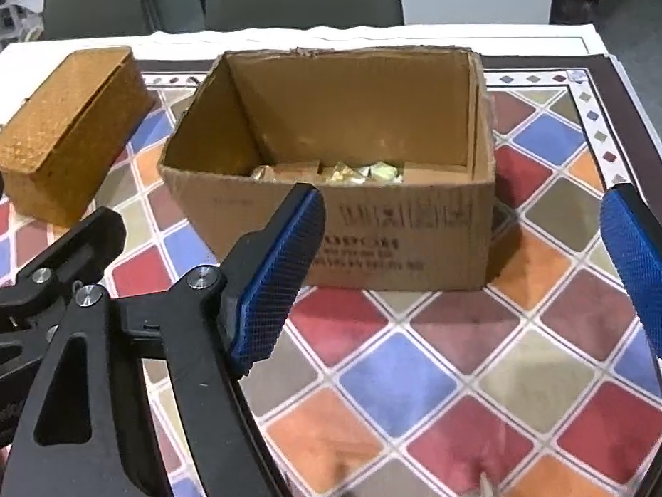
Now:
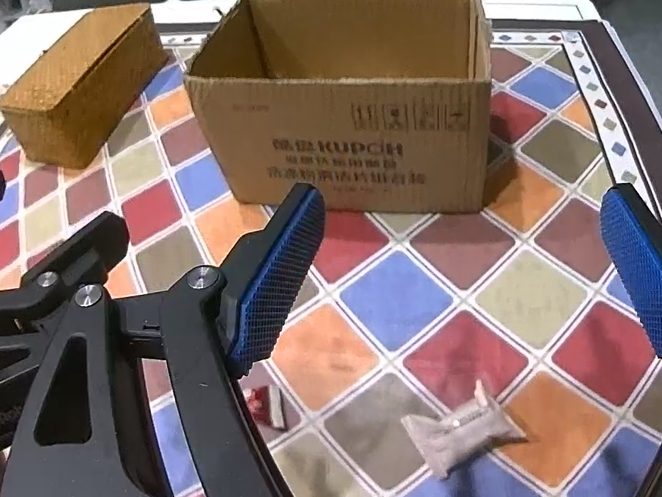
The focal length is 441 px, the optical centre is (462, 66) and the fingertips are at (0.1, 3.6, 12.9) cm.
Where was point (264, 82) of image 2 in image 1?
[243, 179]
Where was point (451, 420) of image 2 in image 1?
out of view
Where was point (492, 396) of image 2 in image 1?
[497, 481]
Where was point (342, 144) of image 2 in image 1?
[333, 238]
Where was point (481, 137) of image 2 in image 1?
[484, 222]
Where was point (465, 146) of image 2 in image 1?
[467, 235]
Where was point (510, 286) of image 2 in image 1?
[514, 369]
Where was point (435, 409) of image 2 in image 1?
[442, 493]
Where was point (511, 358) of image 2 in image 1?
[516, 442]
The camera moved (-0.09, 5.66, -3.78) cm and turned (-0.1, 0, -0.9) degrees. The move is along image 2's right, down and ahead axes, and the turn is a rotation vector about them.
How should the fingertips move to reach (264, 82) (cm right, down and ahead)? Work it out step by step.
Match in image 1: (243, 179)
Lens distortion: too large to triangulate
Estimated depth ≈ 27.6 cm
Right of the camera ≈ -13.4 cm
Down from the camera ≈ 1.1 cm
From the fingertips = (right, down, depth) - fingertips = (-13.4, 1.1, 27.6) - (0.1, 3.6, 12.9) = (-13.5, -2.5, 14.7) cm
Between the fingers? no
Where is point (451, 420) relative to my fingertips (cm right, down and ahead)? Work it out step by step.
Match in image 1: out of view, so can't triangulate
Estimated depth ≈ 20.4 cm
Right of the camera ≈ -0.7 cm
Down from the camera ≈ 21.5 cm
From the fingertips = (right, down, depth) - fingertips = (-0.7, 21.5, 20.4) - (0.1, 3.6, 12.9) = (-0.8, 17.9, 7.5) cm
Between the fingers? no
